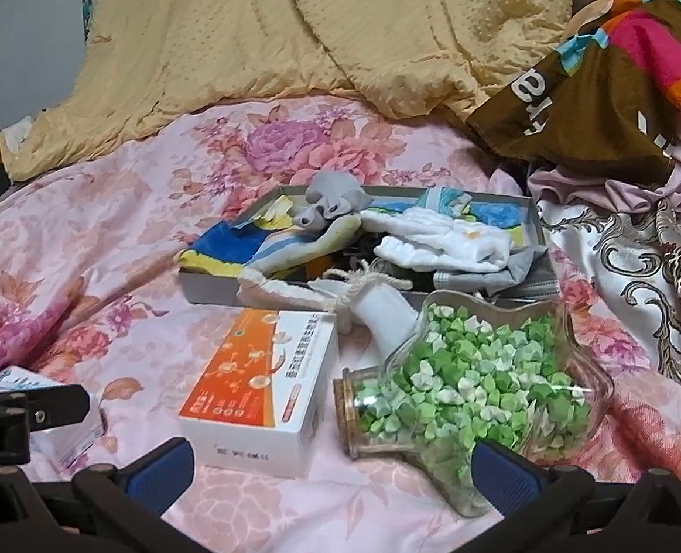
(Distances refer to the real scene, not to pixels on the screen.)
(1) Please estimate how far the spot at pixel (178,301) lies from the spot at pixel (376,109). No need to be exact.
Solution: I'd say 48 centimeters.
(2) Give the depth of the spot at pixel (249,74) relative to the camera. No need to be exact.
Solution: Roughly 73 centimeters from the viewpoint.
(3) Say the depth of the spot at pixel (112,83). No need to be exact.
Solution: It's roughly 88 centimeters from the lens.
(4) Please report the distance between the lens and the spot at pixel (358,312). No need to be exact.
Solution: Estimated at 31 centimeters.
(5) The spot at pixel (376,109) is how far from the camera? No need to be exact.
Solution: Looks like 71 centimeters.
